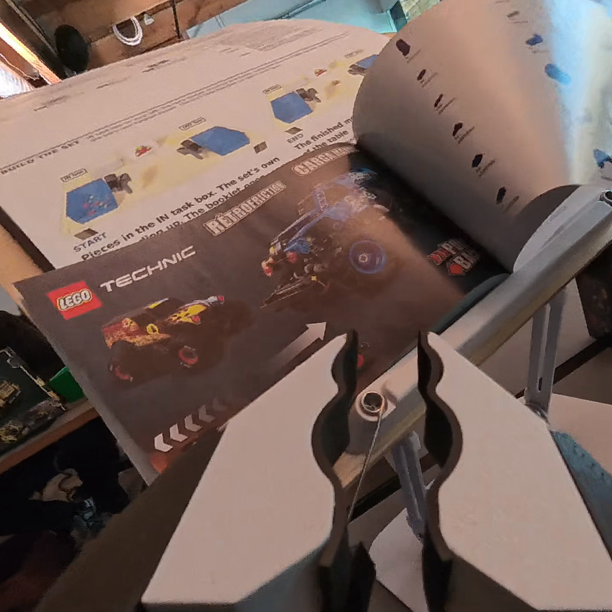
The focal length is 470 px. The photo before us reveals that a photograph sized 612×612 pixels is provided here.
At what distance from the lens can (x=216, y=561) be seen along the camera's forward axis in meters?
0.067

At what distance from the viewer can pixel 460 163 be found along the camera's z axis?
209 millimetres

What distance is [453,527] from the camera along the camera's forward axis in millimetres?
66

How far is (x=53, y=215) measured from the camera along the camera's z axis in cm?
27.2

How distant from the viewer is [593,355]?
0.411 meters

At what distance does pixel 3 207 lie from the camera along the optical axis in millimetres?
277

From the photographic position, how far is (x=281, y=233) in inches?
9.50
